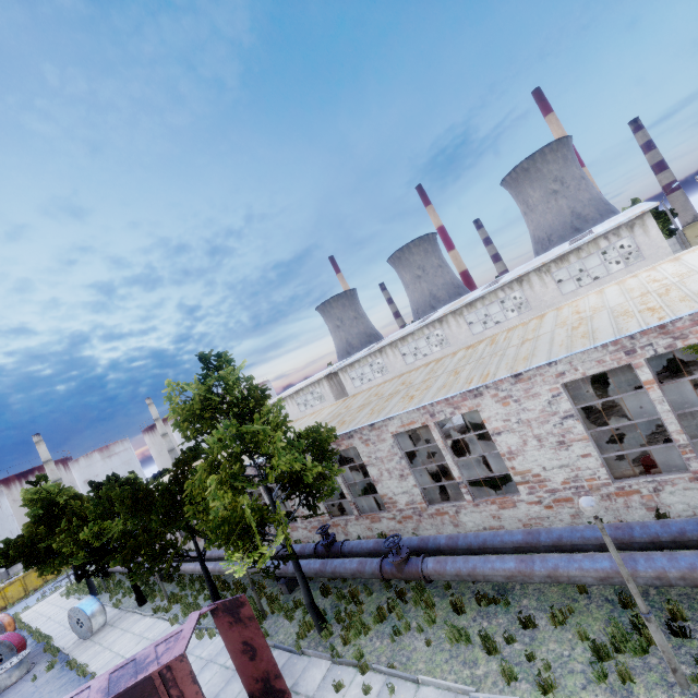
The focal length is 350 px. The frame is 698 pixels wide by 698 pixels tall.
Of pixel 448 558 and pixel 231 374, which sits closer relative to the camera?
pixel 448 558

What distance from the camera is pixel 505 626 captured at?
28.1ft

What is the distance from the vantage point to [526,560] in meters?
8.48

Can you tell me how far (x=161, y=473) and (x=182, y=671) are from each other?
233ft

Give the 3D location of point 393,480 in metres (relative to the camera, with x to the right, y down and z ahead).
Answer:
(1.81, 5.40, 14.33)

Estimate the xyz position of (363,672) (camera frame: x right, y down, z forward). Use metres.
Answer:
(0.39, 8.49, 9.16)

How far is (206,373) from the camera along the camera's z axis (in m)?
11.7

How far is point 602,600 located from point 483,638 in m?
2.87

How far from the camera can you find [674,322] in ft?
27.2

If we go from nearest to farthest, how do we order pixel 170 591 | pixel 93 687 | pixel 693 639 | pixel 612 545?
1. pixel 612 545
2. pixel 693 639
3. pixel 93 687
4. pixel 170 591

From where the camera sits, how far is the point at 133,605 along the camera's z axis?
22.2m

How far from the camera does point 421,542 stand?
11398mm

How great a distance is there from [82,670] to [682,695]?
23233 mm

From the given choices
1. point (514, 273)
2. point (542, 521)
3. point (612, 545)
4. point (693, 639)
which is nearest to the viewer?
point (612, 545)

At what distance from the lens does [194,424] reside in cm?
1206

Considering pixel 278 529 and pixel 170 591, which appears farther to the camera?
pixel 170 591

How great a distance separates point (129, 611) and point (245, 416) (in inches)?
787

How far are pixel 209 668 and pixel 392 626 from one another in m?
7.65

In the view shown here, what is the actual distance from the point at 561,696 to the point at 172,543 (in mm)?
15263

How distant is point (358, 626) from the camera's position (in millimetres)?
10594

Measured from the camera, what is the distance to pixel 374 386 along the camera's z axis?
20859 mm

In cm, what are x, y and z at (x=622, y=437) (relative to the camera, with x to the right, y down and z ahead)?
(1082, 352, 1383)
